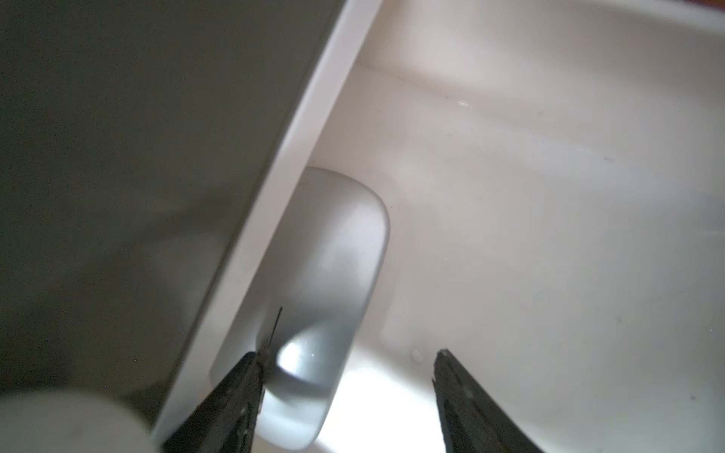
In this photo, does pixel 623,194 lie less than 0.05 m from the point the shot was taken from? no
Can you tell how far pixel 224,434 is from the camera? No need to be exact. Pixel 224,434 sits about 0.07 m away.
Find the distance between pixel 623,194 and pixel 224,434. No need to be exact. Around 0.16 m, point to point.
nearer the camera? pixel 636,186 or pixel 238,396 Looks like pixel 238,396.
